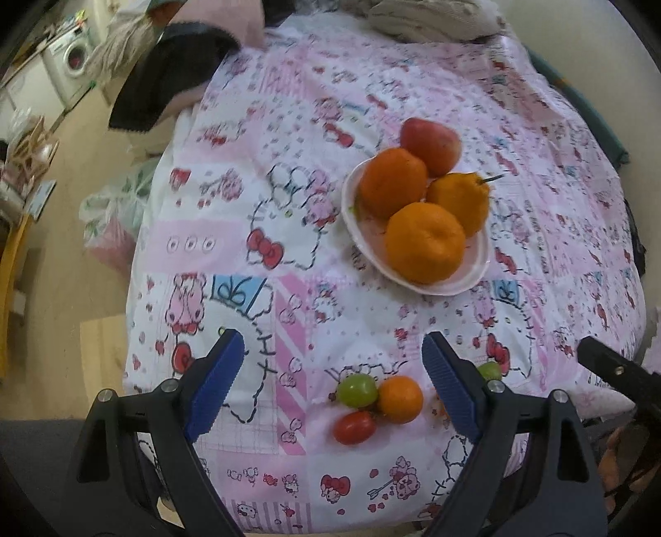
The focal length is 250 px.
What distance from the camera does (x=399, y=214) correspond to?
0.23 metres

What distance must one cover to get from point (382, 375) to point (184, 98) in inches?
19.45

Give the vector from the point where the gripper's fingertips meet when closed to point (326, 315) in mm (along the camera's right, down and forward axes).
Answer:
(-5, 12, 100)

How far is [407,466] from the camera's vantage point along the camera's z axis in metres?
0.18

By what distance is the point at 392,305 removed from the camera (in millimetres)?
250

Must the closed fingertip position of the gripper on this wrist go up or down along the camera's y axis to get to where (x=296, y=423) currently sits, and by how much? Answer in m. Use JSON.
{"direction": "down", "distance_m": 0.104}

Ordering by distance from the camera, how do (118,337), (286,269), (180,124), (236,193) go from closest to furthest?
(286,269), (236,193), (180,124), (118,337)

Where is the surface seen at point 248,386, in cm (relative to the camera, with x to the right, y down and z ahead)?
(-7.2, 10.5, 19.3)

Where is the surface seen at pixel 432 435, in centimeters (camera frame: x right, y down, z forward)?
(9.9, 16.9, 19.6)

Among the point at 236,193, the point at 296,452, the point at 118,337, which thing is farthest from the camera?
the point at 118,337

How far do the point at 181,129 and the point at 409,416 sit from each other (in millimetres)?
463

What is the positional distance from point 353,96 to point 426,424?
0.50 metres

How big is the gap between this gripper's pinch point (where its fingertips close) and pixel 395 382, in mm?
104

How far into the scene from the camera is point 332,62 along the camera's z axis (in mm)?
423

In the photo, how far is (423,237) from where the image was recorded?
0.21 meters

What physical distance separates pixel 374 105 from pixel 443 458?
1.748 feet

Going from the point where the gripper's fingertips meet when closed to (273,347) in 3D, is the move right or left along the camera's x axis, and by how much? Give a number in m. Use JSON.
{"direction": "left", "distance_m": 0.050}

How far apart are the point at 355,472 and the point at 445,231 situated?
237 millimetres

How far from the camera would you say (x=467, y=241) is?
299 mm

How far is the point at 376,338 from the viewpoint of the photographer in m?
0.23

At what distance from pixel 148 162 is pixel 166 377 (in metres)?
0.64

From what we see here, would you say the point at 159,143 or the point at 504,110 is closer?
the point at 504,110

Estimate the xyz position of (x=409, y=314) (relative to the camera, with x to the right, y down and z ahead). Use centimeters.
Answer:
(7.9, 5.1, 25.0)

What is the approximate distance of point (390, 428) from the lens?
0.20 metres

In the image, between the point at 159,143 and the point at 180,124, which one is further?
the point at 159,143

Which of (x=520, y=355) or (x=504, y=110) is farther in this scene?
(x=504, y=110)

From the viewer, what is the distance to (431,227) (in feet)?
0.71
